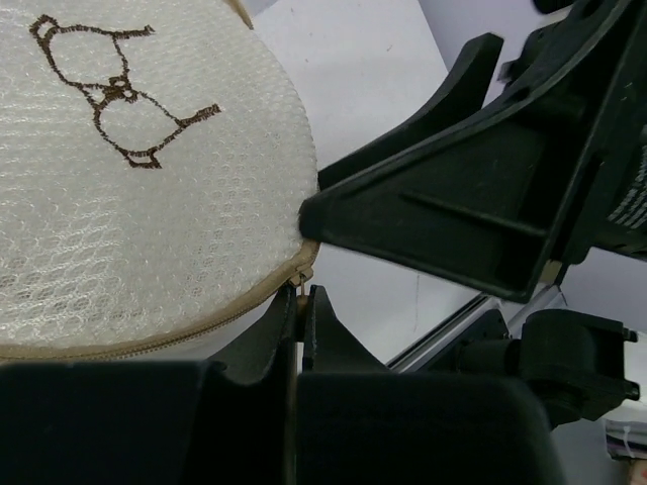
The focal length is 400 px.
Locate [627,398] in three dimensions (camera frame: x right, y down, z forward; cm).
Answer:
(22.6, 11.3, 28.9)

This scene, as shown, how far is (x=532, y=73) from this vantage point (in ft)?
0.418

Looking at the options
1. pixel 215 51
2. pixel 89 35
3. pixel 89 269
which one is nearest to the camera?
pixel 89 269

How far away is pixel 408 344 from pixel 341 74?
0.303 metres

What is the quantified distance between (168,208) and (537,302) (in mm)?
579

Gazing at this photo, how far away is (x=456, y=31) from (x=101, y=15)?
61.1cm

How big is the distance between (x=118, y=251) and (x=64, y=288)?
1.6 centimetres

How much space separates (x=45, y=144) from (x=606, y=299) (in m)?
0.688

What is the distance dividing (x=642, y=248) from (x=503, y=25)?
515mm

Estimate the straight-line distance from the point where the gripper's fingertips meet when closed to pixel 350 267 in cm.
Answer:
23.3

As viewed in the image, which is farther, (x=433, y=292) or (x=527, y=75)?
(x=433, y=292)

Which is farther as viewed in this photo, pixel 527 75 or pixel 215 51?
pixel 215 51

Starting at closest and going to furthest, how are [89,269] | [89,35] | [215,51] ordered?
[89,269] < [89,35] < [215,51]

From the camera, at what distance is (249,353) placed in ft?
0.273

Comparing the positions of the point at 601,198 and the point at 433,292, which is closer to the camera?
the point at 601,198

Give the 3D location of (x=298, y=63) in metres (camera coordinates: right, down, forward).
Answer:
(-0.024, -0.189, 0.408)

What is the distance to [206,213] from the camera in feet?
0.418

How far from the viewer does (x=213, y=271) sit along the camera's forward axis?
12.3cm

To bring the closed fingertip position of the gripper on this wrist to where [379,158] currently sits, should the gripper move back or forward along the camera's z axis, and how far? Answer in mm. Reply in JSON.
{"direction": "forward", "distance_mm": 27}

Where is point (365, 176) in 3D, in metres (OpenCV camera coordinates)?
(0.014, -0.023, 0.131)

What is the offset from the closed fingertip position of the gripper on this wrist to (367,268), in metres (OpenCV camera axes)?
(0.051, 0.005, 0.242)

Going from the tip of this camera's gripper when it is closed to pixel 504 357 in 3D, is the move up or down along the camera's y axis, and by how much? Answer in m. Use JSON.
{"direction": "down", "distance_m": 0.087}

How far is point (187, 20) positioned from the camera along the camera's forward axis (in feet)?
0.486

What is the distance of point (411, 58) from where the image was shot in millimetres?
543

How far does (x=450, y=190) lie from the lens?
0.133m

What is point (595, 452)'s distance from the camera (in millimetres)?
560

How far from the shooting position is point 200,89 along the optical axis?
5.52 inches
